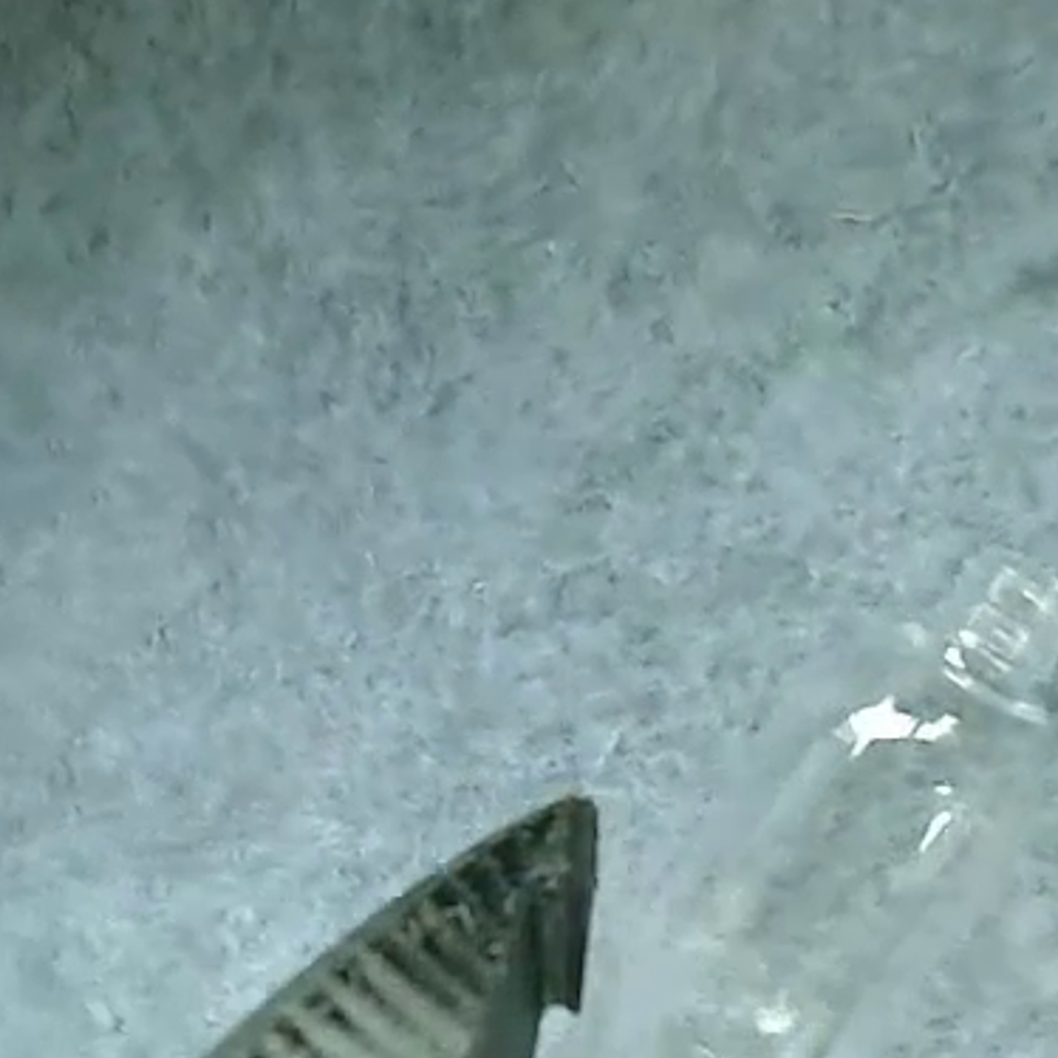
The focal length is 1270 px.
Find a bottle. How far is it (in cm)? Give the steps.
Location: (889, 827)
Edges: (763, 816), (925, 939)
Size in the image = √((925 − 763)² + (939 − 816)²) = 203 px
Physical size ≈ 3.5 cm
Depth = focal length × physical size ÷ size in the image = 1270 × 3.5 ÷ 203 = 21.9 cm
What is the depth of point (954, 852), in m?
0.212
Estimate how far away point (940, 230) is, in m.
0.207
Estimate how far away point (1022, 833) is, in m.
0.207
